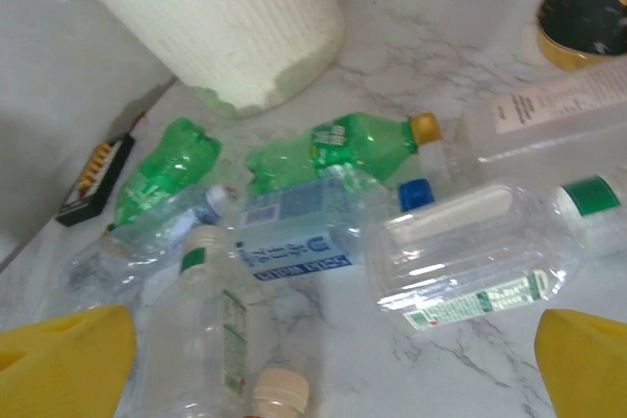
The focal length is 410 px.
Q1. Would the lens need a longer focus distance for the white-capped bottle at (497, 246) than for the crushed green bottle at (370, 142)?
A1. No

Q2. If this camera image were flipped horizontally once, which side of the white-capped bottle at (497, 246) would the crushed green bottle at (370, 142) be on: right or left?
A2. Right

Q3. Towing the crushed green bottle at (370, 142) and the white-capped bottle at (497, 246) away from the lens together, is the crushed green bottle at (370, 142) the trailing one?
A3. No

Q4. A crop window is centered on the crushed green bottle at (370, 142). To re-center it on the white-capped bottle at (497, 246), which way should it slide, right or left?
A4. Right

